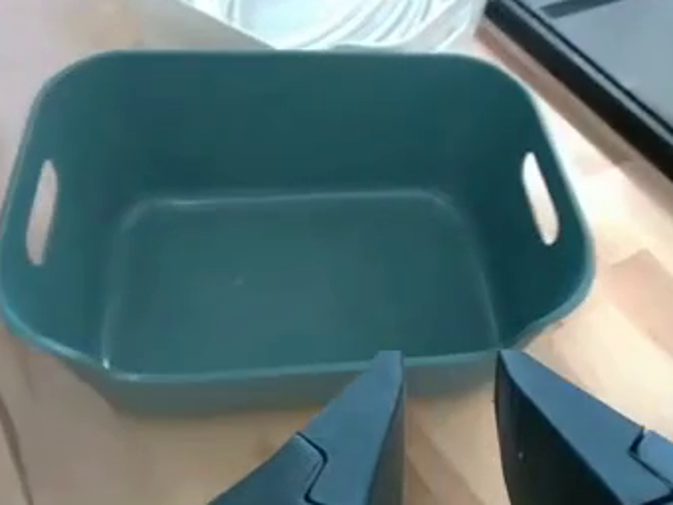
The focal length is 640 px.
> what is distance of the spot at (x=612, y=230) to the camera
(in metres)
0.340 m
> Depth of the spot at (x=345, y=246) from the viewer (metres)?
0.321 m
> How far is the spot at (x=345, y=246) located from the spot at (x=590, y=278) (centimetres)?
13.4 cm
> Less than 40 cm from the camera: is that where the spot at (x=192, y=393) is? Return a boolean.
True
